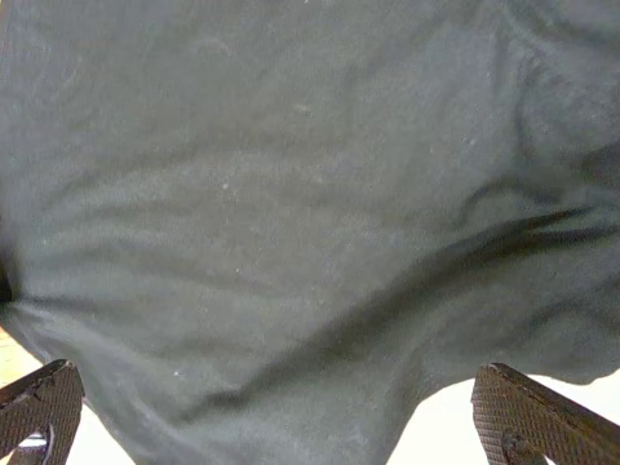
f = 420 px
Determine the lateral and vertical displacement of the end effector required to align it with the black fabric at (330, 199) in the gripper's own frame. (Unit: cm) 3.5cm to the right and 2.8cm down
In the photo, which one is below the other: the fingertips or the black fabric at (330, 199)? The fingertips
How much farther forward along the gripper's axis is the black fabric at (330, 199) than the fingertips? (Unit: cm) Roughly 19.7cm
